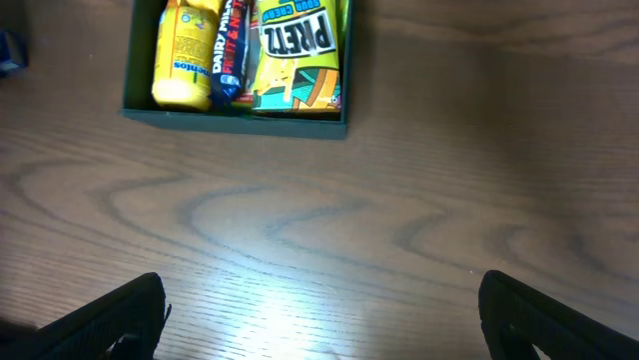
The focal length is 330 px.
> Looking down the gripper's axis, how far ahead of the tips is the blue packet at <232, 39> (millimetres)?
260 mm
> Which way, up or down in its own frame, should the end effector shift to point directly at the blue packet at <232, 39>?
up
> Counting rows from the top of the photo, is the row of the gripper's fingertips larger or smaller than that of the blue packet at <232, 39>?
larger
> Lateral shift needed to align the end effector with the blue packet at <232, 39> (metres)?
left 0.082 m
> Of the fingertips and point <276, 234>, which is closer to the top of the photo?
point <276, 234>
